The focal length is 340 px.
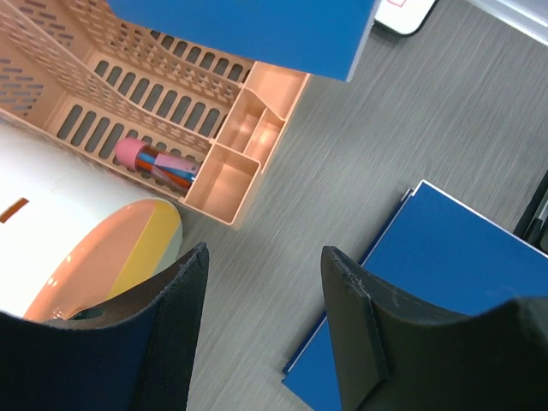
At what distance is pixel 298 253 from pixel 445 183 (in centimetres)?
24.0

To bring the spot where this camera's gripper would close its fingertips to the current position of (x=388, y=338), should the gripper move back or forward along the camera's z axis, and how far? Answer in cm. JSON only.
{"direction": "back", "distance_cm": 8.0}

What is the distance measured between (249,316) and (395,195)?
0.881 feet

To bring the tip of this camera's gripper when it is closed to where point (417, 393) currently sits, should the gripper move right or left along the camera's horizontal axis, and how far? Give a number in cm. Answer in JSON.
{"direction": "right", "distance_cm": 3.0}

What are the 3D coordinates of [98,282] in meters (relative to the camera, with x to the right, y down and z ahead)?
(-0.143, 0.061, 0.271)

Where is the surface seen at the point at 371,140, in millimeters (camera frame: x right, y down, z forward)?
(144, -99, 500)

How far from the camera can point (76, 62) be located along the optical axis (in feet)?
1.120

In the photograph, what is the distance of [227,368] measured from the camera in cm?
44.8

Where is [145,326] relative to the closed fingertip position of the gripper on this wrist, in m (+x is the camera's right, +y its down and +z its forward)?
(-0.024, 0.007, -0.079)

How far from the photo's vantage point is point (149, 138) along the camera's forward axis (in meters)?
0.496

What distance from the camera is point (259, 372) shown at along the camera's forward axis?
17.63 inches

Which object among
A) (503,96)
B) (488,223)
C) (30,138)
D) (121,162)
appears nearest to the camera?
(30,138)

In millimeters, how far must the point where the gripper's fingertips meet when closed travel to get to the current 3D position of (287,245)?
328

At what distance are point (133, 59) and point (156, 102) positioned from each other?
0.217 ft

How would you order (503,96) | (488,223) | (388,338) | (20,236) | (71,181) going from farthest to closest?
(503,96) > (488,223) > (71,181) > (20,236) > (388,338)

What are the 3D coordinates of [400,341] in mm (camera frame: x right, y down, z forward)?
(24, 25, 63)

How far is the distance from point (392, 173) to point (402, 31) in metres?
0.214

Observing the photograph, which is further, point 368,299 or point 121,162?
point 121,162

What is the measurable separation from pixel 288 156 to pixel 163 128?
17.9 centimetres

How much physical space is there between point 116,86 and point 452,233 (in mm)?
517

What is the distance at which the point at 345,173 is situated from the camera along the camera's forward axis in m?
0.492

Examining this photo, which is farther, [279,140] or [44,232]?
[279,140]

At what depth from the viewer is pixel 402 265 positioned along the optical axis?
1.378ft

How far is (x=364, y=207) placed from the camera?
19.07 inches

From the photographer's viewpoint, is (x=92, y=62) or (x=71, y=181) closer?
(x=71, y=181)

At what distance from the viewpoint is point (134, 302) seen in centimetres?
8.3

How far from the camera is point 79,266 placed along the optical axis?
238 millimetres
